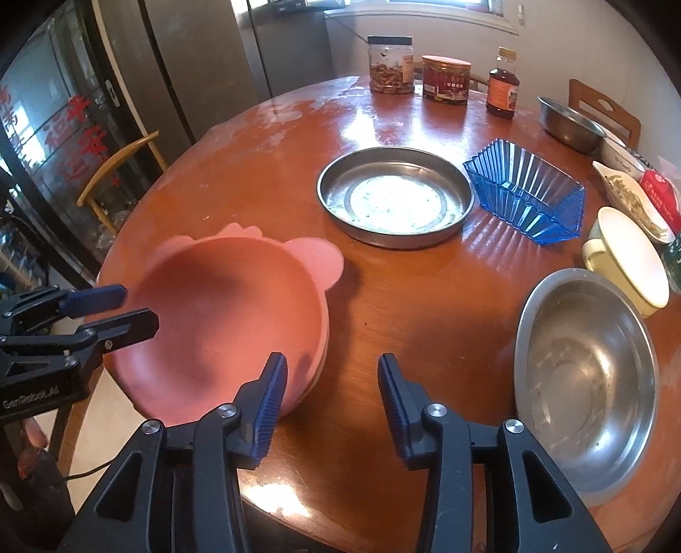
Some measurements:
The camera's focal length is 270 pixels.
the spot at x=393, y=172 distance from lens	10.3 inches.
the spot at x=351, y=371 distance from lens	5.9 inches.
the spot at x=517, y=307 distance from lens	6.3 inches.
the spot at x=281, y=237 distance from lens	8.7 inches.
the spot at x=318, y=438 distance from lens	5.0 inches.
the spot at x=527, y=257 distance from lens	7.3 inches.
